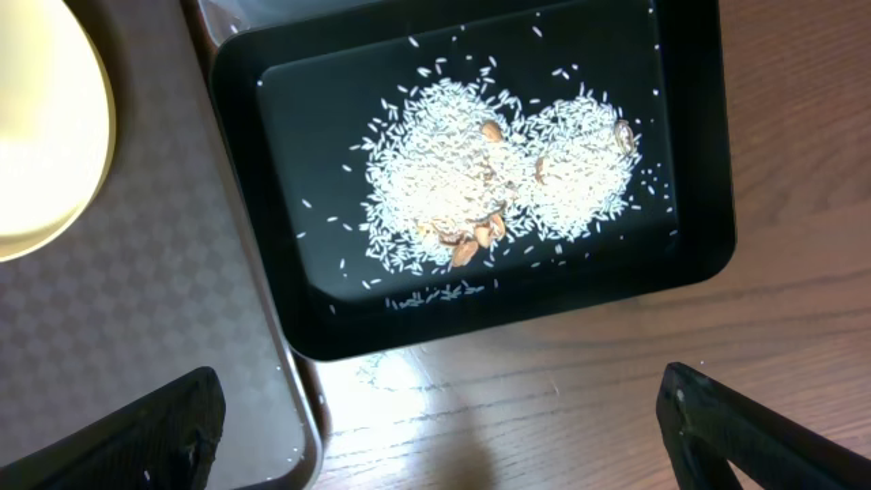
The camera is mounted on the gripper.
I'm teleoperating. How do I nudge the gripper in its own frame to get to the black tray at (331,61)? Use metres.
left: 0.062, then up: 0.060, then forward: 0.215
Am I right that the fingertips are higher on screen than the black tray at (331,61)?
no
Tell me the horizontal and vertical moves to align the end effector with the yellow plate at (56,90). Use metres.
left: 0.224, then up: 0.045
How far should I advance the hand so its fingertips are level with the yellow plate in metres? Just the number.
0.201
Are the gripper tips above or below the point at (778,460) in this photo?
above
